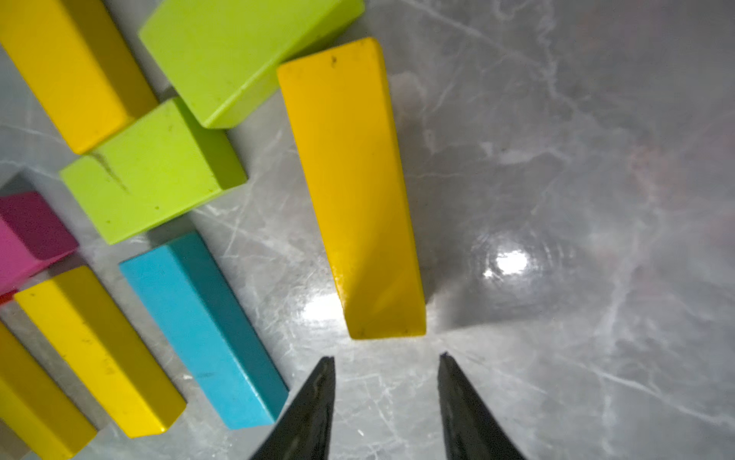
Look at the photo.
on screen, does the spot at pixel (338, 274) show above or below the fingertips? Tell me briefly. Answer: The spot at pixel (338, 274) appears above the fingertips in the image.
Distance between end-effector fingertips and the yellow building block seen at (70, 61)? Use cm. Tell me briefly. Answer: Around 13.9 centimeters, I'd say.
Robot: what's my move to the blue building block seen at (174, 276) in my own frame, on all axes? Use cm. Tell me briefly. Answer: 8.1 centimeters left, 2.5 centimeters up and 2.0 centimeters forward in the gripper frame.
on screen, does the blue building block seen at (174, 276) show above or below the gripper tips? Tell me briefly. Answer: The blue building block seen at (174, 276) appears above the gripper tips in the image.
